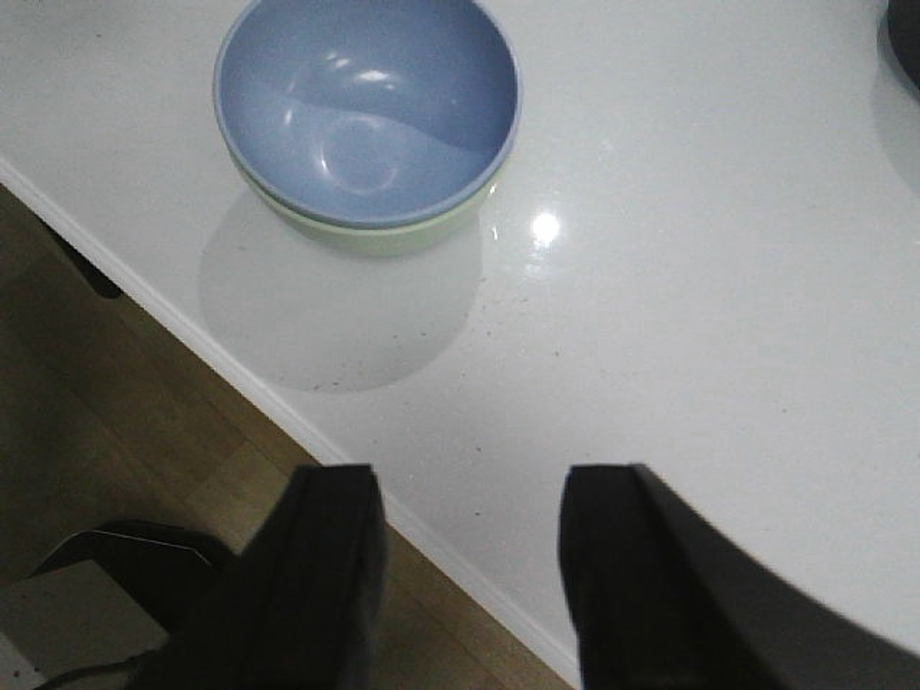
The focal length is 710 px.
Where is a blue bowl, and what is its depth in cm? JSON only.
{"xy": [368, 114], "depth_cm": 37.4}
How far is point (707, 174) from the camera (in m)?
0.395
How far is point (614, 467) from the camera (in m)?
0.105
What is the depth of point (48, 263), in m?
1.196
